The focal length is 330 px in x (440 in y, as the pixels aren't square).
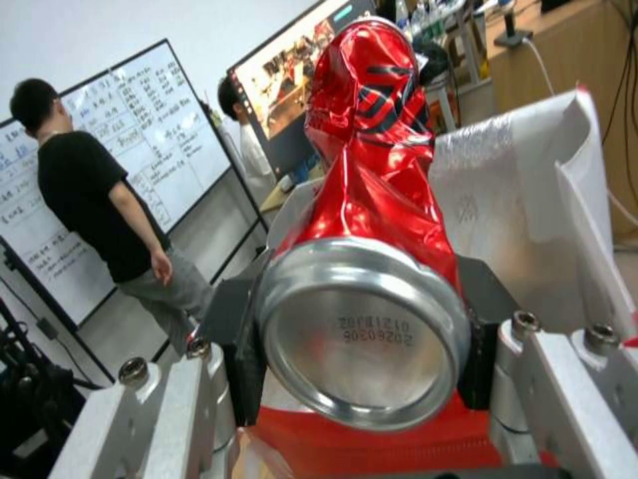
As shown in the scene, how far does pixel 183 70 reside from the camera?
2517 millimetres

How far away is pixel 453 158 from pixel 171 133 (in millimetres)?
2522

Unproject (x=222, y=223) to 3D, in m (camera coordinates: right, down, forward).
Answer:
(-0.866, -0.133, 2.971)

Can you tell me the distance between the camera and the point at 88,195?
4.859ft

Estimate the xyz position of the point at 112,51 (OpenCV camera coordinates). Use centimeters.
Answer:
(-139.3, -97.6, 218.5)

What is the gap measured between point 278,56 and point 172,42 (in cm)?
177.1

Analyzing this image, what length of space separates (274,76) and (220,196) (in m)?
1.91

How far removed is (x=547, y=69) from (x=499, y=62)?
0.17 meters

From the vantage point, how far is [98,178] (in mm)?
1456

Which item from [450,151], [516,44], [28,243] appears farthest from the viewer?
[28,243]

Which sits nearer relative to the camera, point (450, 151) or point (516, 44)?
point (450, 151)

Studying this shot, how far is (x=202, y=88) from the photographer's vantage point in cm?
266.6

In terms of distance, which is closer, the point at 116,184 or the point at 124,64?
the point at 116,184

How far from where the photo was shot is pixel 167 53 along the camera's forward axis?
7.966 ft

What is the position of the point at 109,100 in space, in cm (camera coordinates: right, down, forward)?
(-137.3, -70.6, 212.9)

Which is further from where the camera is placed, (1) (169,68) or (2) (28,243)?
(1) (169,68)

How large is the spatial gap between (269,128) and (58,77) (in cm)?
162.4

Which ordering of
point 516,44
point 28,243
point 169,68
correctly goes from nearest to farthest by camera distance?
point 516,44
point 28,243
point 169,68

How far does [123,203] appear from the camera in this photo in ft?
4.86

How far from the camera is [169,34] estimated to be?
2.48m

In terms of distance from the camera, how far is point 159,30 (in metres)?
2.43

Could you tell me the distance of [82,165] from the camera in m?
1.44

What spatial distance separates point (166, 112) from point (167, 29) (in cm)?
50.7
